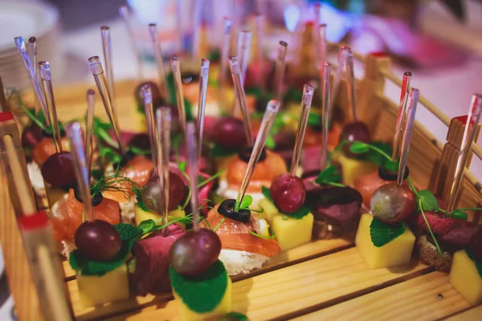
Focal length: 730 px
(1) Hey, how wide's the red grape at (195, 252) (cm)?
Solution: approx. 2.2 cm
(2) How wide should I open the fingers to get around the yellow cheese cube at (386, 251) (cm)?
Solution: approx. 2.4 cm
